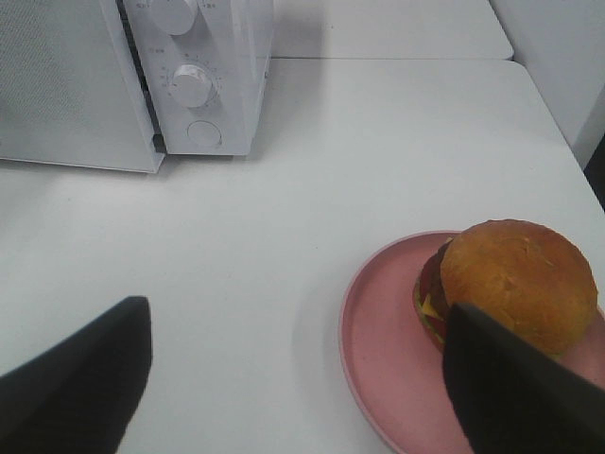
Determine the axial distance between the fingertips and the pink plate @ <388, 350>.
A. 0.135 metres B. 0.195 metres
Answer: B
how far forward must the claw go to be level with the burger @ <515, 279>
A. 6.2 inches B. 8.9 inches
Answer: A
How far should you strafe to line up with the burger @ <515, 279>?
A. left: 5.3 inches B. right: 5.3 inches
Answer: B
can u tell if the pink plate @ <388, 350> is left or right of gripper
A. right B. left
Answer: A
